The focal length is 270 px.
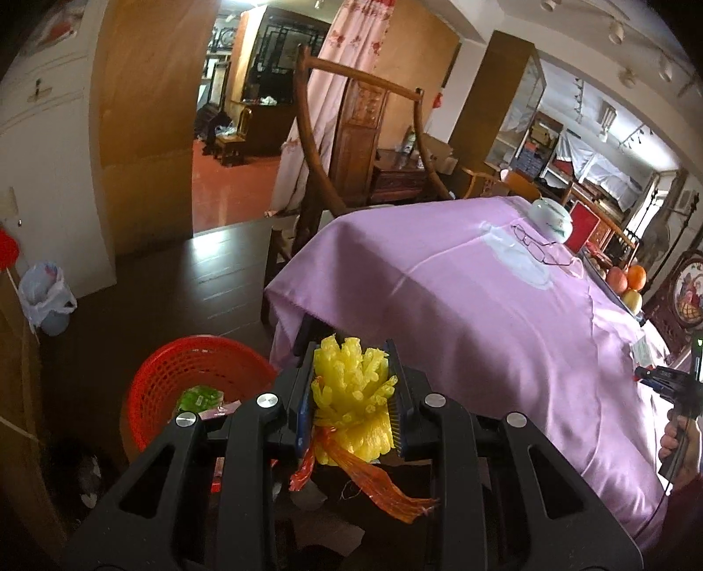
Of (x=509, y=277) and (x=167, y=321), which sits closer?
(x=509, y=277)

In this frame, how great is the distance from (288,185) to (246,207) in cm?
40.6

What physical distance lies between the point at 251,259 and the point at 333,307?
1.232m

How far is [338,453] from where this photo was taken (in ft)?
0.274

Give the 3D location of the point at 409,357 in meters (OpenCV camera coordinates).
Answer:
(0.048, 0.064, 0.219)

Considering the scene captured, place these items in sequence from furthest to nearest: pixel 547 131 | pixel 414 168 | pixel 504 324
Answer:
1. pixel 547 131
2. pixel 414 168
3. pixel 504 324

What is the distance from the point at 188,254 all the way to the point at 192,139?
61.2 centimetres

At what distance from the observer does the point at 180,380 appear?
1.062 ft

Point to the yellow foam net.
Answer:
(352,391)

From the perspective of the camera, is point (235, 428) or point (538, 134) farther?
point (538, 134)

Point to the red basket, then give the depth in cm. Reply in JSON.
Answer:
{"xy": [176, 378], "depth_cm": 31.5}

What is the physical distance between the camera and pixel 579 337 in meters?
0.261

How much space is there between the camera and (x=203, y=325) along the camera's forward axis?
0.965 metres

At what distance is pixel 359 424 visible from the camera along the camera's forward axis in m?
0.088

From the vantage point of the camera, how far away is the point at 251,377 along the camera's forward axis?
353 millimetres

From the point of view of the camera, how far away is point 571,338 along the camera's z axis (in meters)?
0.251

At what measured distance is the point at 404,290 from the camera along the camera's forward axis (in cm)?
22.2

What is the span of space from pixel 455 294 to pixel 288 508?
747 mm

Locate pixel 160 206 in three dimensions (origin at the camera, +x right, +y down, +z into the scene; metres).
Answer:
(-1.043, -0.405, 1.157)
